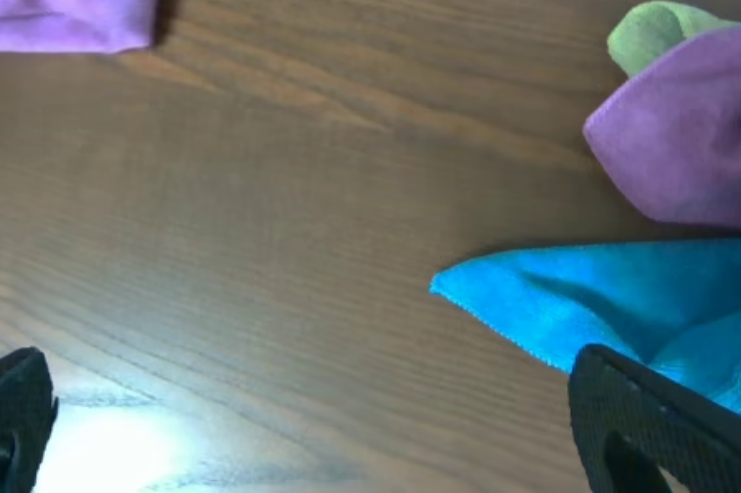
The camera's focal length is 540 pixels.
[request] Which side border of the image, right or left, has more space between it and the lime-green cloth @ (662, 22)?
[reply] left
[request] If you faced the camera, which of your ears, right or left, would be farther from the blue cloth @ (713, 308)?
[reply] right
